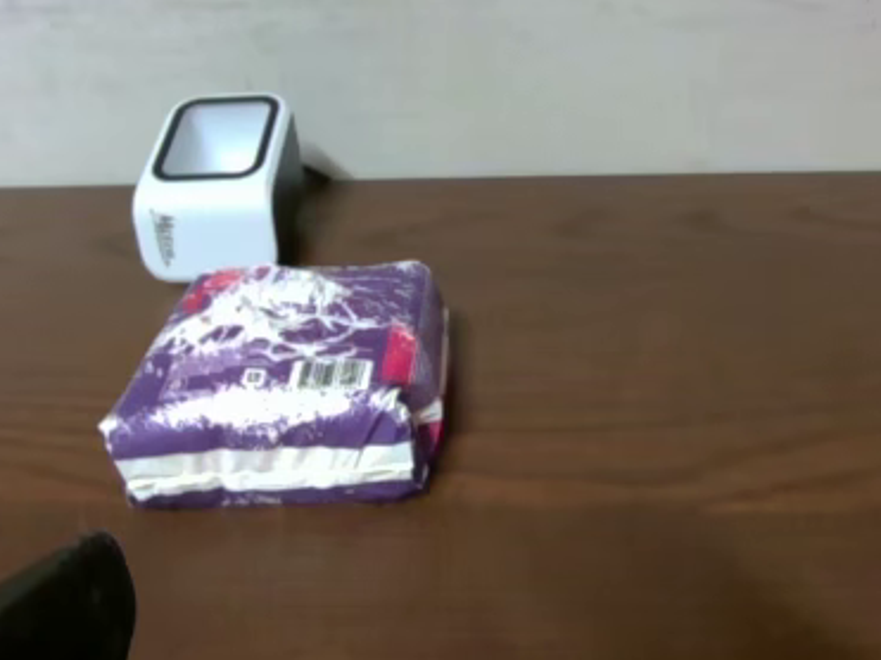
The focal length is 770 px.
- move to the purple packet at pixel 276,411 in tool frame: 8.8 centimetres left, 9.1 centimetres down, 18.3 centimetres forward
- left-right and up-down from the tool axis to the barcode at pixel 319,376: 7.3 centimetres left, 8.3 centimetres down
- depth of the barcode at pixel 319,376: 30.9 centimetres
